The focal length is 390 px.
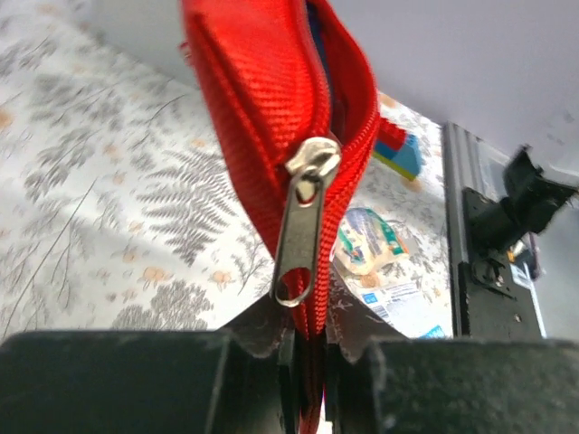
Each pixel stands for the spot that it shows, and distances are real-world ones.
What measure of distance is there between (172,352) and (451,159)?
731 millimetres

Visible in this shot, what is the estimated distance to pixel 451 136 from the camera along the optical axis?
74.2cm

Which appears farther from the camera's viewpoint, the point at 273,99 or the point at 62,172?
the point at 62,172

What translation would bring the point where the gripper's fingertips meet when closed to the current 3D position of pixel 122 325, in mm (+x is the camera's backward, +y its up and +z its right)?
(-162, -64, -138)

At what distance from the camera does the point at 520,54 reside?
2.211 feet

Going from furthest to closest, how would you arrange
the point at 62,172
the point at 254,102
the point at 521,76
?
1. the point at 521,76
2. the point at 62,172
3. the point at 254,102

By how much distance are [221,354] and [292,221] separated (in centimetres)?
5.7

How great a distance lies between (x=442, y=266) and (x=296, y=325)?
45.9cm

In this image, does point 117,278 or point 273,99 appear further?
point 117,278

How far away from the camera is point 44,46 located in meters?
0.468

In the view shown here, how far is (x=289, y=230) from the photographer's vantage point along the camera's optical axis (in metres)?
0.091

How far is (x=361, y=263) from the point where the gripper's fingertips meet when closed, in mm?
290

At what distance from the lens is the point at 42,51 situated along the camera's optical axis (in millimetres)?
462

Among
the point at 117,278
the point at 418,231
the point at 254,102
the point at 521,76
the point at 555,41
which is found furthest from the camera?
the point at 521,76

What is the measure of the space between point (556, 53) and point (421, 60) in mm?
236

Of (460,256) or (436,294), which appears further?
(460,256)

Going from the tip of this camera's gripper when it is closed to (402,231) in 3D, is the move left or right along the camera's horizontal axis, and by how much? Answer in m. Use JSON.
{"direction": "right", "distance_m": 0.143}

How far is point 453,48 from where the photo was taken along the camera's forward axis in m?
0.692

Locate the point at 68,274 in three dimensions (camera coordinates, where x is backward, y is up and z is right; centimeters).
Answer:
(-32.0, -4.6, -17.5)

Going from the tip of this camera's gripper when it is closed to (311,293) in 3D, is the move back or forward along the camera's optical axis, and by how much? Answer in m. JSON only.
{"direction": "back", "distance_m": 0.056}

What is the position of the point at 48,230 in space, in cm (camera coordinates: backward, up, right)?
(-33.6, -1.1, -20.0)

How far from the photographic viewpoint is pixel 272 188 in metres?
0.095

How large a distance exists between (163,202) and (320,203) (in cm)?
33.2

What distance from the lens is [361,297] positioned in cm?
39.5

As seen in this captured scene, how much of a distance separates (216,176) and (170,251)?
11.4 centimetres

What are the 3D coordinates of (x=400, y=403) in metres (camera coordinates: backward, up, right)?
(-0.030, -0.015, 0.009)

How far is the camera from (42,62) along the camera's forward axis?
45.1cm
